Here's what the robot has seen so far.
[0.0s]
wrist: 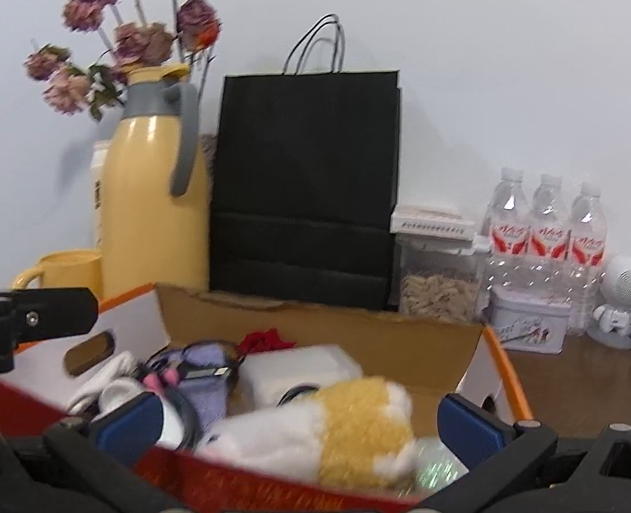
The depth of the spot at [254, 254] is 575 mm.
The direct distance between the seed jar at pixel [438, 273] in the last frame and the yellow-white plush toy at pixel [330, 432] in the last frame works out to 357 mm.
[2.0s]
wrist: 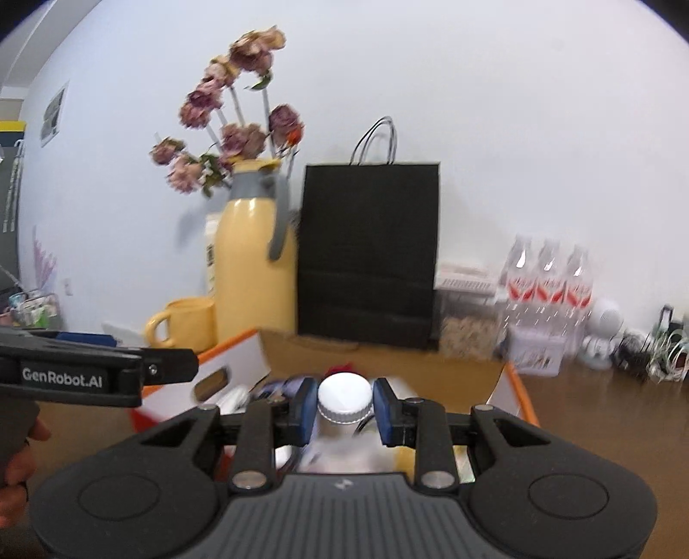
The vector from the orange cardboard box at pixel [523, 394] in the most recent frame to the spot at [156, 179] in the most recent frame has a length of 1034 mm.
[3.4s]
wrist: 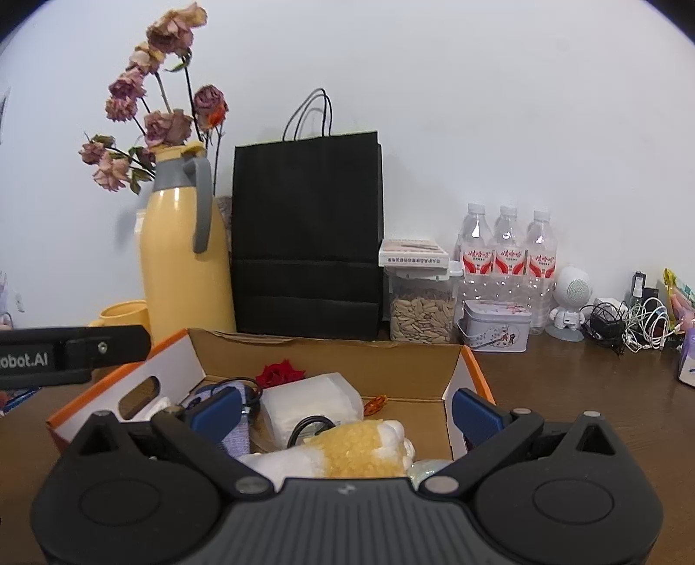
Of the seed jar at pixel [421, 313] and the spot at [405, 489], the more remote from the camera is the seed jar at pixel [421, 313].
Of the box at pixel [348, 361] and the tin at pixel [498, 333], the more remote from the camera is the tin.
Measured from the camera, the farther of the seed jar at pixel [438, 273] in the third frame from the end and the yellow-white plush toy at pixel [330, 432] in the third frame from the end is the seed jar.
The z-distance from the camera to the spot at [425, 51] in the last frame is 447 mm.
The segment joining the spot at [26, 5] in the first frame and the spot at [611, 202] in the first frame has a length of 1323 mm.
